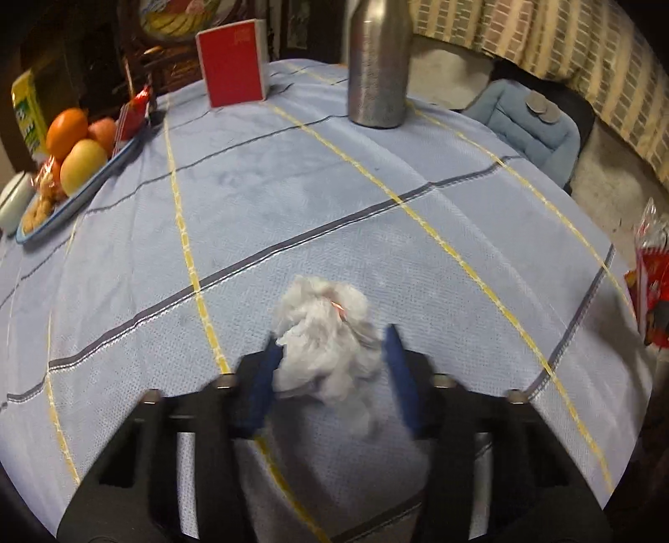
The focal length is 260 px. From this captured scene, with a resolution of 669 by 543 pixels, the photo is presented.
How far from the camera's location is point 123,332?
0.121 meters

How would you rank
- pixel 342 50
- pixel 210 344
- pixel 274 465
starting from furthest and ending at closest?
pixel 342 50
pixel 210 344
pixel 274 465

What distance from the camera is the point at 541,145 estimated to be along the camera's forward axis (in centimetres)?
58.7

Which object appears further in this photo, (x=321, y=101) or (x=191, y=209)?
(x=321, y=101)

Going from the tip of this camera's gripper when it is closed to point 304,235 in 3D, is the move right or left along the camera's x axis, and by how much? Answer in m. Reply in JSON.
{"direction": "left", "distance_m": 0.020}

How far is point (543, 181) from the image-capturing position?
0.217 metres

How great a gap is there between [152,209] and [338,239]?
0.173 metres

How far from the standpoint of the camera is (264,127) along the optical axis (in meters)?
0.271

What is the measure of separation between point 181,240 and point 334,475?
179 mm

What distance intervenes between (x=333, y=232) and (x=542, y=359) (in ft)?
0.542

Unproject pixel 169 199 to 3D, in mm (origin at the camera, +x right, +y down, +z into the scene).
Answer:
(-151, -62, 194)

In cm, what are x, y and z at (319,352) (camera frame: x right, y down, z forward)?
(-0.7, 3.6, 10.6)

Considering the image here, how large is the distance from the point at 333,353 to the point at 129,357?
0.127m

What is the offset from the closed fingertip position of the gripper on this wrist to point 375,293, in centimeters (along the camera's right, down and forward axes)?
(2.3, -2.0, 1.4)

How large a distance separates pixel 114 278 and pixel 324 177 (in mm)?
192

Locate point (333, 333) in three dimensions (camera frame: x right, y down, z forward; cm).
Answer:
(-0.1, 2.9, 11.0)

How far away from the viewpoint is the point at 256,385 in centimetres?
7.9

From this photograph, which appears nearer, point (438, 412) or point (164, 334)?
point (438, 412)

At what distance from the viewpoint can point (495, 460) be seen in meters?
0.050

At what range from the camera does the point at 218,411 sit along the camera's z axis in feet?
0.201

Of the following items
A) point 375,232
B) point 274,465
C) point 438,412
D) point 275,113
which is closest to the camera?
point 438,412

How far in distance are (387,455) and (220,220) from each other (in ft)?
0.604

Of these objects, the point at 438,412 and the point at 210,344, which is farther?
the point at 210,344

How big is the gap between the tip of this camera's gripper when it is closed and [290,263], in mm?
52

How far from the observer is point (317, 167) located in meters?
0.216

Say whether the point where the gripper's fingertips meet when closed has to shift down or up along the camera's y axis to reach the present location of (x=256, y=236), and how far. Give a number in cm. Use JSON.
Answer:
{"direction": "up", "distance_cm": 5.5}

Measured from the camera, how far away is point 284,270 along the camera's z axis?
0.152 meters
